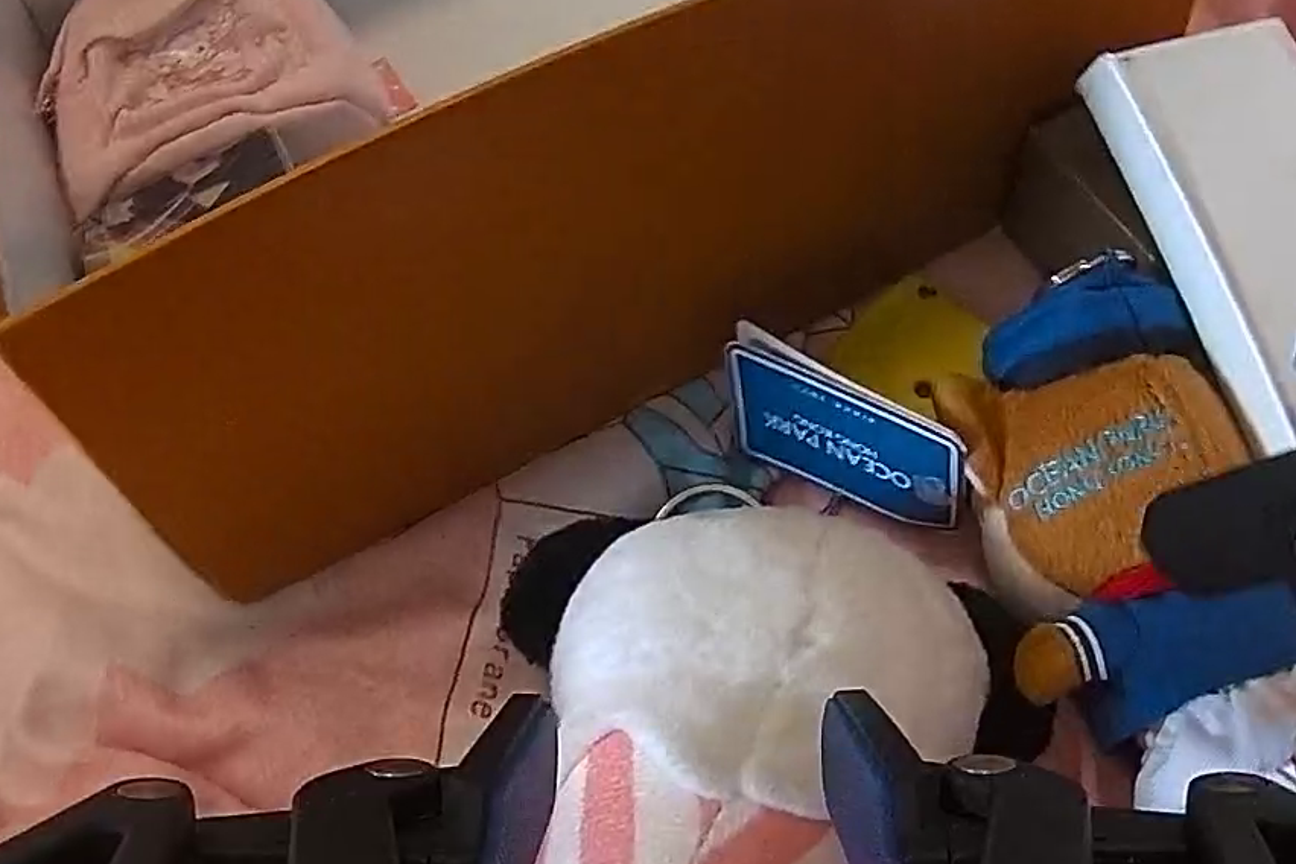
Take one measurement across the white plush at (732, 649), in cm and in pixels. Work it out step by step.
Physical size ~ 7.7 cm
Opposite edges: (564, 618), (985, 697)
Size in pixels = sqrt((985 - 564)**2 + (697 - 618)**2) = 428 px
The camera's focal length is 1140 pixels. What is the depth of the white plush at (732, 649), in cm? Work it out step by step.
Distance = focal length * physical size / size in pixels = 1140 * 7.7 / 428 = 20.5 cm
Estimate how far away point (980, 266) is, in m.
0.297
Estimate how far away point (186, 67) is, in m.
0.275
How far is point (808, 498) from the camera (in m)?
0.266
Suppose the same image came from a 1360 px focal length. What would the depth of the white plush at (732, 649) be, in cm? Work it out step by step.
Distance = focal length * physical size / size in pixels = 1360 * 7.7 / 428 = 24.5 cm
